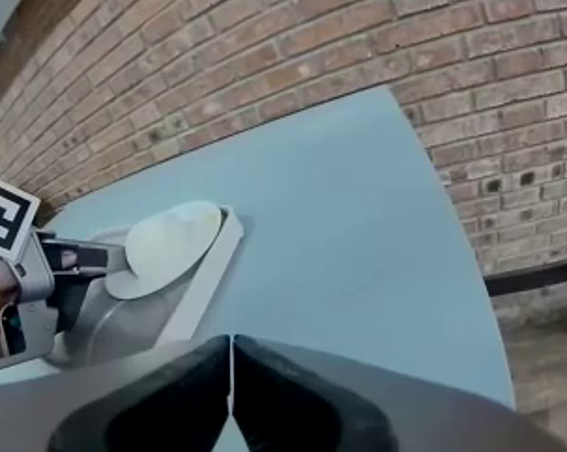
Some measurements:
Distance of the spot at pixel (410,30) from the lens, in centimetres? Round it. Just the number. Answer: 48
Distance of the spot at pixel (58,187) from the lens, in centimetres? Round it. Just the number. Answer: 97
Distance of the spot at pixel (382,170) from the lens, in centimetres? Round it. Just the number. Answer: 31
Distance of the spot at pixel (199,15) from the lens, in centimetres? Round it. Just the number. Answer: 52
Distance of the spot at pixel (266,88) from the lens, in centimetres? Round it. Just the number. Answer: 61
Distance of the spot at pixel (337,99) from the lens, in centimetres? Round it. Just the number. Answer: 59
